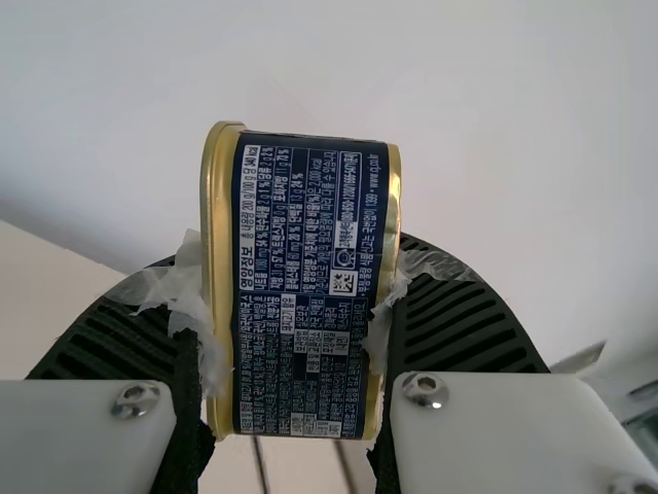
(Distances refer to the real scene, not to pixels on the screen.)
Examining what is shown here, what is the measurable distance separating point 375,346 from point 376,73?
49.5 cm

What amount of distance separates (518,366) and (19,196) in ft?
2.049

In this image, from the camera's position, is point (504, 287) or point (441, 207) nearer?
point (441, 207)

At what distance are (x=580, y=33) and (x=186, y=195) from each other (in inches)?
23.70

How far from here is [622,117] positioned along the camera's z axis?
27.09 inches

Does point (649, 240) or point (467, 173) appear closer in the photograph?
point (467, 173)

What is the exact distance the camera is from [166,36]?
1.418ft

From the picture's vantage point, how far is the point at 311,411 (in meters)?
0.109

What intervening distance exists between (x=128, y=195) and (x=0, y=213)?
6.16 inches

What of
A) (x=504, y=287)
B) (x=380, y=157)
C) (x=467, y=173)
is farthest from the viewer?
(x=504, y=287)

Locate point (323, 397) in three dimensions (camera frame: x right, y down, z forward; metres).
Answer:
(-0.002, 0.043, 0.108)

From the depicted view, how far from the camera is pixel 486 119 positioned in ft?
2.040

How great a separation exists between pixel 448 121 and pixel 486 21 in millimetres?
144

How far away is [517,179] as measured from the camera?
73.8 cm

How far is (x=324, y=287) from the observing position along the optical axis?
0.333ft

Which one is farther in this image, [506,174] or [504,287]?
[504,287]

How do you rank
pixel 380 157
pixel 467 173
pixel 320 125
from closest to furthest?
pixel 380 157 < pixel 320 125 < pixel 467 173

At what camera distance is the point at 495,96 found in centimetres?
59.3

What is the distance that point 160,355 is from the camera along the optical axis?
3.23 inches

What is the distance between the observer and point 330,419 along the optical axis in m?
0.110

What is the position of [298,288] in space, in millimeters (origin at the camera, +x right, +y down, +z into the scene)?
(-8, 12, 102)

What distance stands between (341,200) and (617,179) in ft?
3.047

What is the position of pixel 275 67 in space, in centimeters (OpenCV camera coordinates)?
(-6.6, -21.2, 48.9)
